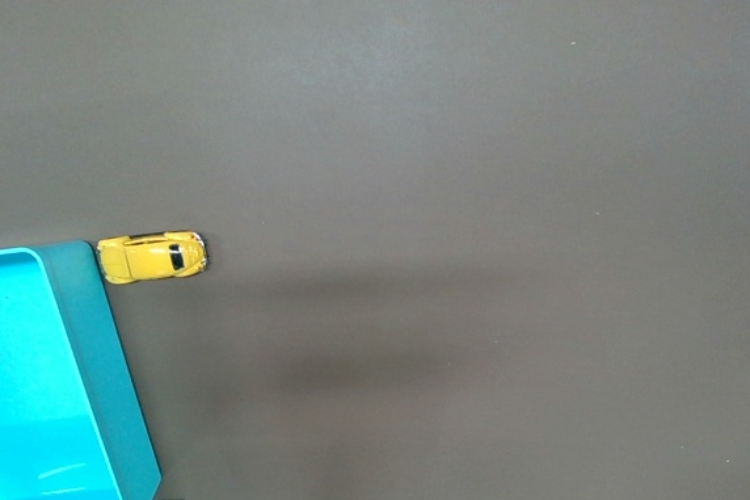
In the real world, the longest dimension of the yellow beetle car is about 11.0 cm.
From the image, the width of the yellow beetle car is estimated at 4.5 cm.
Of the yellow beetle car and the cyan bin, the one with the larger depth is the cyan bin.
